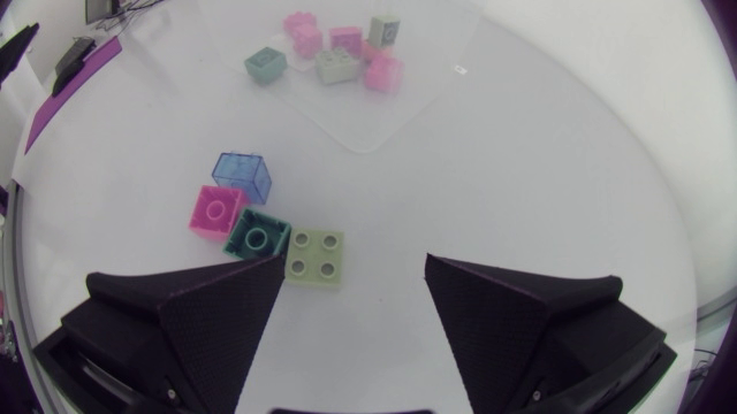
**distance camera the point at (206, 299)
(in cm)**
Depth: 5.3 centimetres.

**How far apart, point to point, are the point at (222, 200) and the lime brick at pixel (316, 253) in cm?**
About 7.4 centimetres apart.

**How far is the lime brick at pixel (316, 253) from me, looking through this camera in cm?**
It's 14.2 centimetres away.

**How far into the scene is the point at (382, 284), counting from the camera in cm?**
Looks like 15.4 centimetres.

